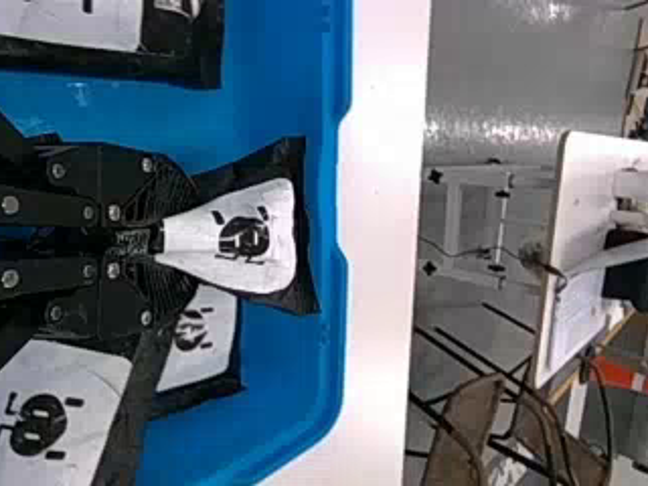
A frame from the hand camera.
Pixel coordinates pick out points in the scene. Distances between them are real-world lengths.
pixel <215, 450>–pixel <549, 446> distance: 1.7 m.
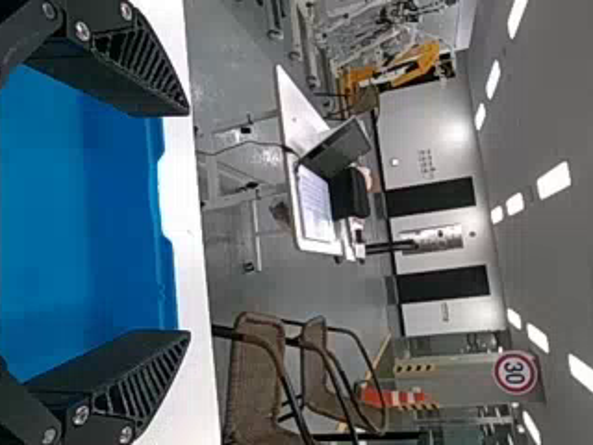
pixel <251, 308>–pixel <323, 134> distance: 1.2 m.
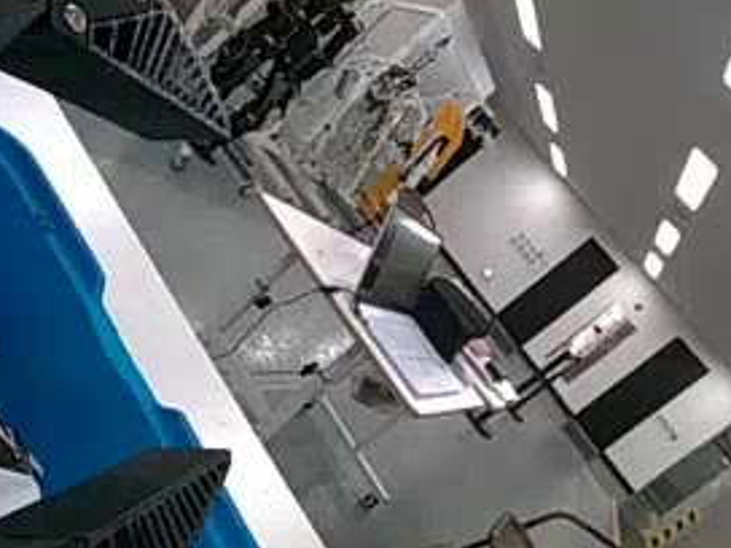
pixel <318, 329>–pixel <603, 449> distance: 6.9 m.
